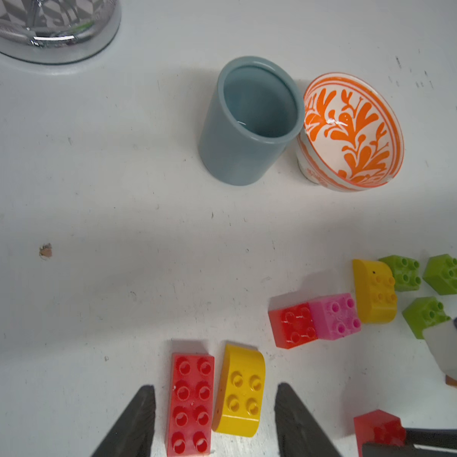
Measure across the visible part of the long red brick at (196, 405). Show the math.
Actual size ≈ 3.3 cm
Endpoints: (170, 404), (213, 406)
Apparent size = √((213 − 170)² + (406 − 404)²) = 43 px
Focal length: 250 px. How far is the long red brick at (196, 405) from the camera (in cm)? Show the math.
Depth = focal length × actual size / apparent size = 250 × 3.3 / 43 = 19.2 cm
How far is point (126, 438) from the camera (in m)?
0.066
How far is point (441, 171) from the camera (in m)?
0.353
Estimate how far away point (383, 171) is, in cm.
25.8
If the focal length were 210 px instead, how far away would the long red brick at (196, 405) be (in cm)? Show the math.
Depth = focal length × actual size / apparent size = 210 × 3.3 / 43 = 16.1 cm
